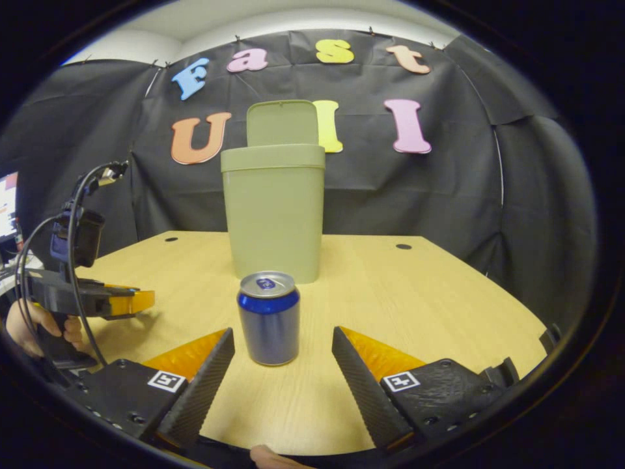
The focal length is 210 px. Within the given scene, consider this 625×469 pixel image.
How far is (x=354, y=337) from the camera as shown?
126 millimetres

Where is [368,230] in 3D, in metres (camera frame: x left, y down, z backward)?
(-0.229, -0.020, -0.821)

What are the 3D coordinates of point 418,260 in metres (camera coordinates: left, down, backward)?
(-0.303, 0.081, -0.532)

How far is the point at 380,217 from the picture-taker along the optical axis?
0.803 metres

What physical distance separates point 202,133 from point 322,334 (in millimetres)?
999

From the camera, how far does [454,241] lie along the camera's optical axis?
0.753 m

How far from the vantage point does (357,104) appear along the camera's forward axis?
0.712 m

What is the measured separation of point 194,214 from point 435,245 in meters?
1.007

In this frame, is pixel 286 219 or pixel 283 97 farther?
pixel 283 97

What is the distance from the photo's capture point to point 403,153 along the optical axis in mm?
714

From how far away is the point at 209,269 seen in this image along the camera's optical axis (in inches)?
18.02

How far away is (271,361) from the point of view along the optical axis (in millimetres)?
192

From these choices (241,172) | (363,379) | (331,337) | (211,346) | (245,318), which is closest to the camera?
(363,379)

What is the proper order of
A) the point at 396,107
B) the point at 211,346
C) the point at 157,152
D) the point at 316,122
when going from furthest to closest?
the point at 157,152 → the point at 396,107 → the point at 316,122 → the point at 211,346

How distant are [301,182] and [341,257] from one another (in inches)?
11.49

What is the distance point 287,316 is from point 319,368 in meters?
0.096

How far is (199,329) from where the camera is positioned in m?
0.244

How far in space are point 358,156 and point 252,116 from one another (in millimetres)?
452

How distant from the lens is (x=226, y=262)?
1.646 feet

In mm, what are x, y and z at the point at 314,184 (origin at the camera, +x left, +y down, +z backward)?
(-4, -101, -362)

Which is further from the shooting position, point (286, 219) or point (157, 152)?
point (157, 152)

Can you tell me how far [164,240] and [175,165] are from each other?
1.357 ft

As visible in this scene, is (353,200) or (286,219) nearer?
(286,219)
